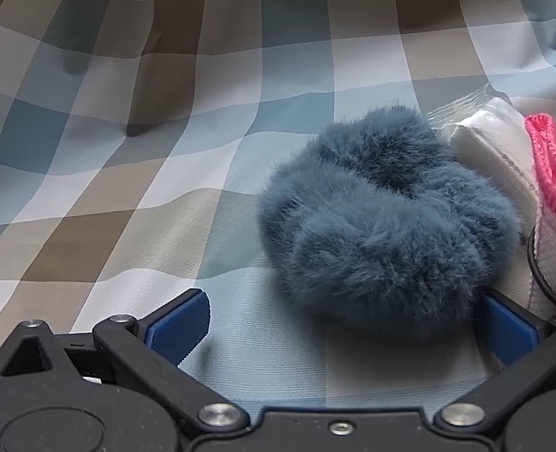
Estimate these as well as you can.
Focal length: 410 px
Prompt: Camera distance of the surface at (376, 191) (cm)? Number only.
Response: 14.2

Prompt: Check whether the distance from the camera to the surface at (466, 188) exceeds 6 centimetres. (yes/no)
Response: Yes

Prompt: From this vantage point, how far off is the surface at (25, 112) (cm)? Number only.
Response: 32.3

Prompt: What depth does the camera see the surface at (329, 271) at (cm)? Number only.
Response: 12.2

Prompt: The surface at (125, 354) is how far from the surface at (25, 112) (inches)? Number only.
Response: 13.4

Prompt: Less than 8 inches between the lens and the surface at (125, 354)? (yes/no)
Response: Yes

